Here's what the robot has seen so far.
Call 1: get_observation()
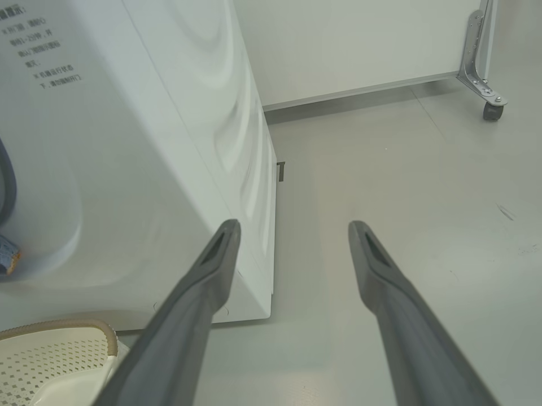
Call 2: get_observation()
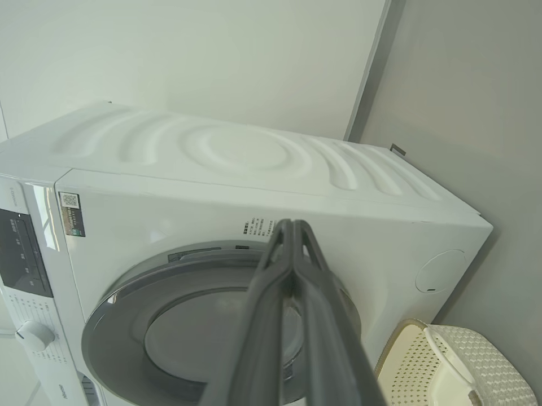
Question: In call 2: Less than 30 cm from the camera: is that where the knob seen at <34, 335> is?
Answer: no

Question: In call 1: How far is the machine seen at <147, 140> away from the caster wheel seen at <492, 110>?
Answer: 80.8 cm

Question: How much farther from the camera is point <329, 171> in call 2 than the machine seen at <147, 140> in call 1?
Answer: 35.2 cm

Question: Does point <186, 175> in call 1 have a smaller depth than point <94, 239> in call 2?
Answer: yes

